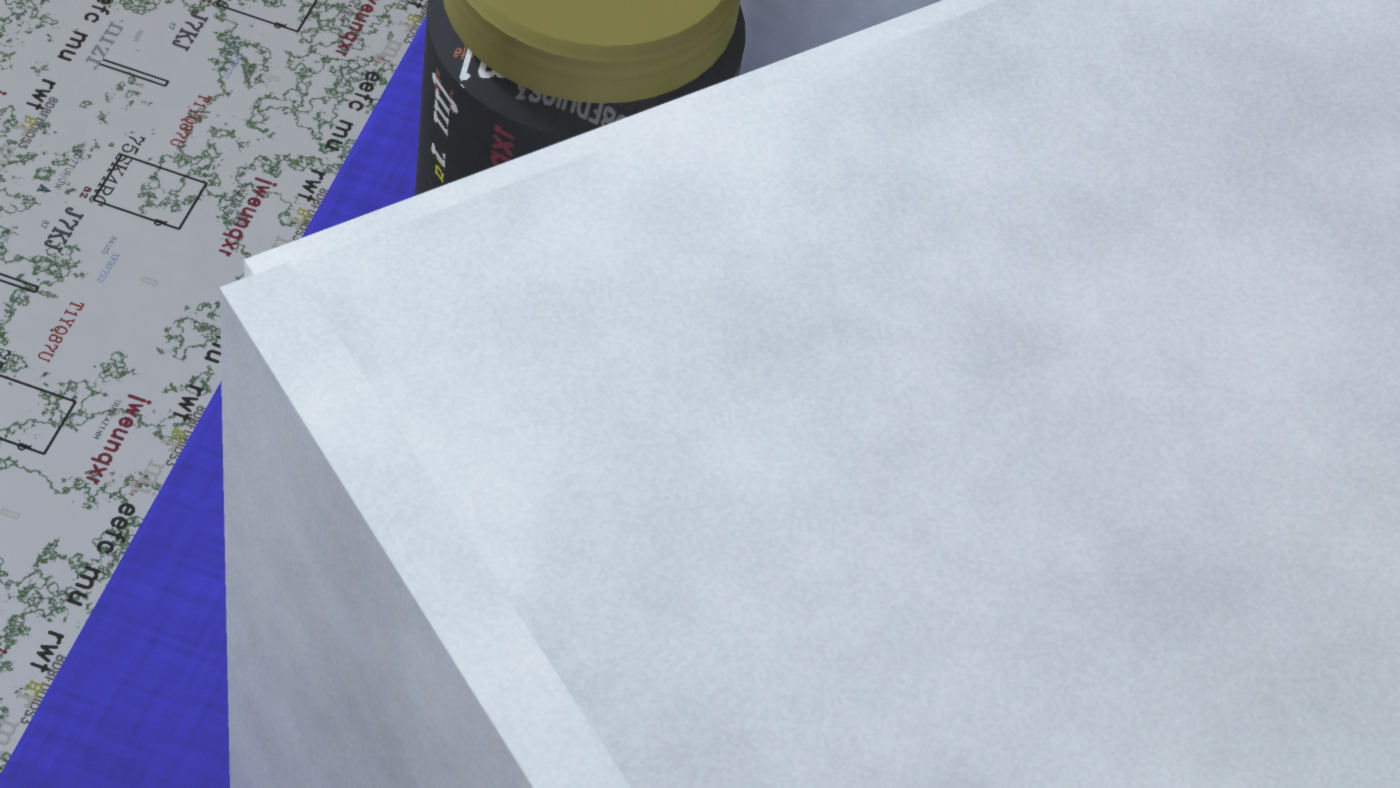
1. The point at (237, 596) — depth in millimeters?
Depth: 458 mm.
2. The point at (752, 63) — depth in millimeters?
Depth: 622 mm.
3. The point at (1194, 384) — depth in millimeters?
Depth: 412 mm.
